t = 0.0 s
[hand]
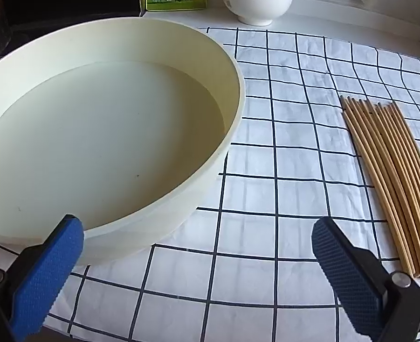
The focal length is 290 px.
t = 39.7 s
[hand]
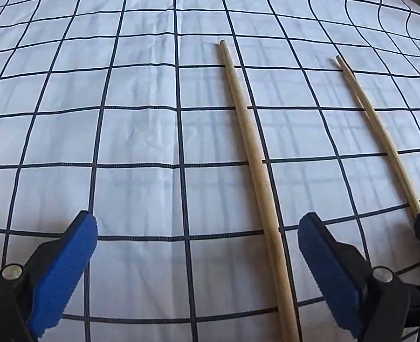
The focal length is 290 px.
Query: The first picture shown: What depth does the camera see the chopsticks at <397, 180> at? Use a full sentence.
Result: Seen from the camera, the chopsticks at <397, 180> lies at a depth of 24.5 cm.
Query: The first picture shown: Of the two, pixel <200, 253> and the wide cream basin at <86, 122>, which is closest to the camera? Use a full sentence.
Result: Comparing how far pixel <200, 253> and the wide cream basin at <86, 122> are from the camera, the nearer is pixel <200, 253>.
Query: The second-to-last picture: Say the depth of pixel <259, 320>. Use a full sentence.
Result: From the lens, pixel <259, 320> is about 17.8 cm away.
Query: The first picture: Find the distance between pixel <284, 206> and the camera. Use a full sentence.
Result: The distance from the camera to pixel <284, 206> is 23.9 cm.
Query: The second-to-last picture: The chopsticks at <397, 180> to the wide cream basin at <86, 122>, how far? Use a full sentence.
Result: The vector from the chopsticks at <397, 180> to the wide cream basin at <86, 122> has a length of 31.8 cm.
